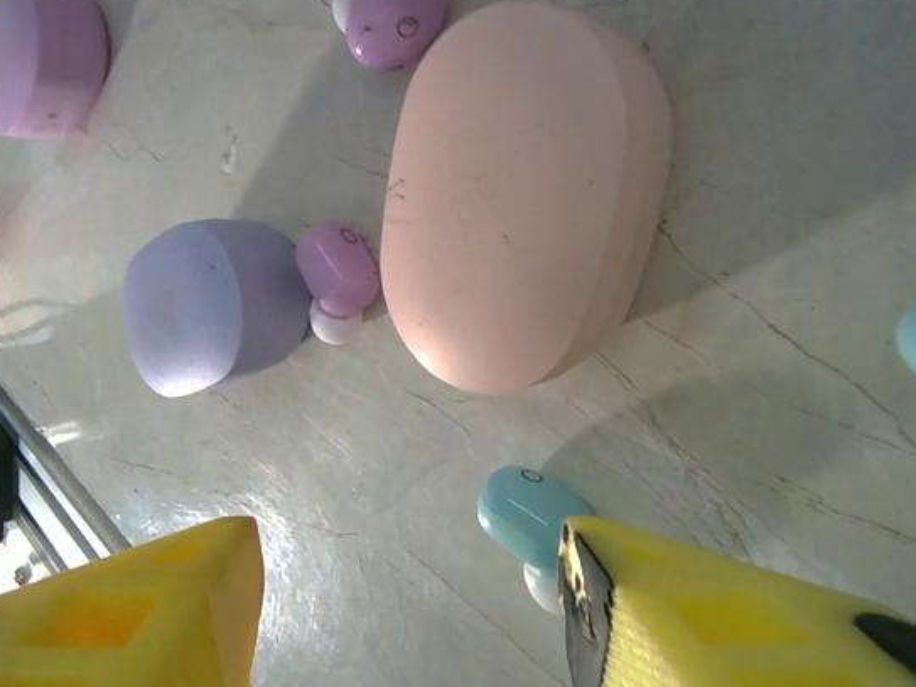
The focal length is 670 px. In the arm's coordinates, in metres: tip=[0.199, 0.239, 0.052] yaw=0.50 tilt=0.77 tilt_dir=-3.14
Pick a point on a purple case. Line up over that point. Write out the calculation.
Purple case: pixel (41, 51)
Spot straight below the gripper: (537, 475)
Gap right in the picture ≈ -0.162 m
Gap up in the picture ≈ 0.099 m
Picture right, in the arm's axes = (cos(yaw), sin(yaw)) = (cos(0.50), sin(0.50)) = (0.878, 0.479)
Picture up, in the arm's axes = (-sin(yaw), cos(yaw)) = (-0.479, 0.878)
Move = gap right × picture right + gap up × picture up = -0.162 × (0.878, 0.479) + 0.099 × (-0.479, 0.878) = (-0.190, 0.009) m
Goal = tip + move = (0.199, 0.239) + (-0.190, 0.009) = (0.009, 0.248) m
Distance to move = √((-0.190)² + 0.009²) = 0.190 m
Lined up to begin with (within 0.02 m)? 0.190 ≥ 0.02, so no
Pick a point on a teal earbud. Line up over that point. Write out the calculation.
Teal earbud: pixel (527, 510)
Spot straight below the gripper: (537, 475)
Gap right in the picture ≈ -0.001 m
Gap up in the picture ≈ -0.005 m
Picture right, in the arm's axes = (cos(yaw), sin(yaw)) = (cos(0.50), sin(0.50)) = (0.878, 0.479)
Picture up, in the arm's axes = (-sin(yaw), cos(yaw)) = (-0.479, 0.878)
Move = gap right × picture right + gap up × picture up = -0.001 × (0.878, 0.479) + (-0.005) × (-0.479, 0.878) = (0.002, -0.005) m
Goal = tip + move = (0.199, 0.239) + (0.002, -0.005) = (0.201, 0.234) m
Distance to move = √(0.002² + (-0.005)²) = 0.005 m
Lined up to begin with (within 0.02 m)? 0.005 < 0.02, so yes
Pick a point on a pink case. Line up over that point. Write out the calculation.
Pink case: pixel (527, 191)
Spot straight below the gripper: (537, 475)
Gap right in the picture ≈ 0.009 m
Gap up in the picture ≈ 0.050 m
Picture right, in the arm's axes = (cos(yaw), sin(yaw)) = (cos(0.50), sin(0.50)) = (0.878, 0.479)
Picture up, in the arm's axes = (-sin(yaw), cos(yaw)) = (-0.479, 0.878)
Move = gap right × picture right + gap up × picture up = 0.009 × (0.878, 0.479) + 0.050 × (-0.479, 0.878) = (-0.016, 0.048) m
Goal = tip + move = (0.199, 0.239) + (-0.016, 0.048) = (0.183, 0.287) m
Distance to move = √((-0.016)² + 0.048²) = 0.051 m
Lined up to begin with (within 0.02 m)? 0.051 ≥ 0.02, so no
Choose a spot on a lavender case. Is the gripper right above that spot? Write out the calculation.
Lavender case: pixel (198, 304)
Spot straight below the gripper: (537, 475)
Gap right in the picture ≈ -0.079 m
Gap up in the picture ≈ 0.027 m
Picture right, in the arm's axes = (cos(yaw), sin(yaw)) = (cos(0.50), sin(0.50)) = (0.878, 0.479)
Picture up, in the arm's axes = (-sin(yaw), cos(yaw)) = (-0.479, 0.878)
Move = gap right × picture right + gap up × picture up = -0.079 × (0.878, 0.479) + 0.027 × (-0.479, 0.878) = (-0.082, -0.014) m
Goal = tip + move = (0.199, 0.239) + (-0.082, -0.014) = (0.117, 0.225) m
Distance to move = √((-0.082)² + (-0.014)²) = 0.083 m
Lined up (within 0.02 m)? 0.083 ≥ 0.02, so no
